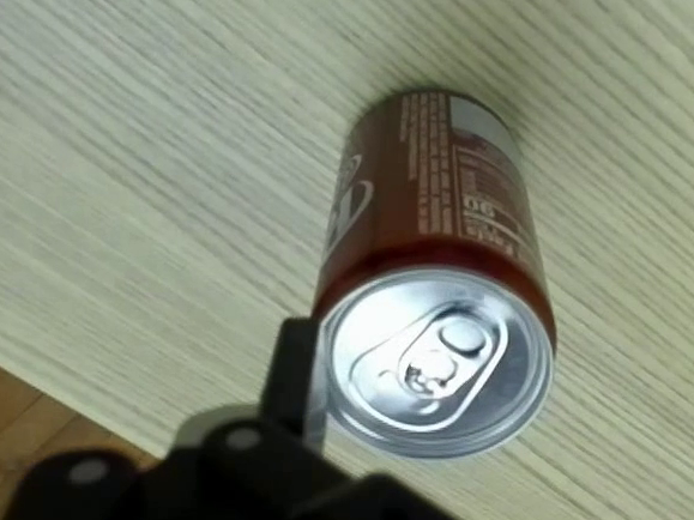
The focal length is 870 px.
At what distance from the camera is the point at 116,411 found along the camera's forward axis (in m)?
0.348

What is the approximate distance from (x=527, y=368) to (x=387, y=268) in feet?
0.128

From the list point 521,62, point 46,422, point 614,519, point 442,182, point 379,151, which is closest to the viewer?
point 442,182

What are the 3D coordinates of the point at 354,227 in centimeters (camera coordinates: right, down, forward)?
(0.2, -0.8, 20.5)

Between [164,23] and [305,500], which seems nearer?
[305,500]

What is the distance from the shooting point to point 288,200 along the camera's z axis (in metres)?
0.292

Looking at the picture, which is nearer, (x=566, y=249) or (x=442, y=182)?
(x=442, y=182)

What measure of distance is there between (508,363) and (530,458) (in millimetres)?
168

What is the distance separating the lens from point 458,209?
19.8 centimetres

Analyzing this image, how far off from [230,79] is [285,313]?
89 mm

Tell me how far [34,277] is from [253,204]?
8.7 cm

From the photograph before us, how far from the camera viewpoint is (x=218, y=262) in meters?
0.308

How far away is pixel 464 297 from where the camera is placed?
0.183 meters

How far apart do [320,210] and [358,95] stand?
43 millimetres

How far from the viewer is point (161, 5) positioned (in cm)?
26.1

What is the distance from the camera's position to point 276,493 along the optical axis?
0.101 meters

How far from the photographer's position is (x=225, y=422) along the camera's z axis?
4.64 inches

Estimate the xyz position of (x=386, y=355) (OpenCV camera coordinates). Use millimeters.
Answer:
(9, 21, 192)

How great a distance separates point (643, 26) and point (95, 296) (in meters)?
0.206

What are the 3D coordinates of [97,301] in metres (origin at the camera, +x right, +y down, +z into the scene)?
(-0.089, 0.015, 0.321)

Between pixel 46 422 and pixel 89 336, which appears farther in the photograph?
pixel 46 422

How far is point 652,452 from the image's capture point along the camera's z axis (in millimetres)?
338

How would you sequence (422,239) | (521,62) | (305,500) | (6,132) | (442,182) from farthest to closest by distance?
(6,132) > (521,62) > (442,182) > (422,239) > (305,500)
